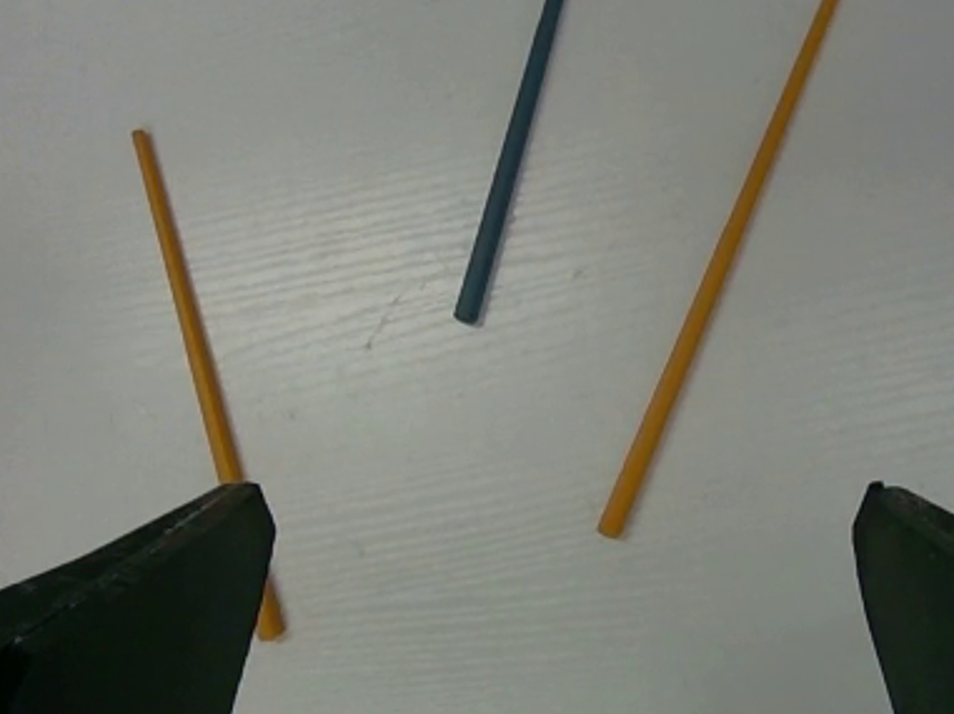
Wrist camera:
In a horizontally mirrored copy of this shot, the dark blue stick @ (534,53) sits on which side of the table orange stick @ (727,251), left or right?
right
With the photo rotated by one half turn, is the dark blue stick @ (534,53) to the left or right of the table orange stick @ (727,251)?
right
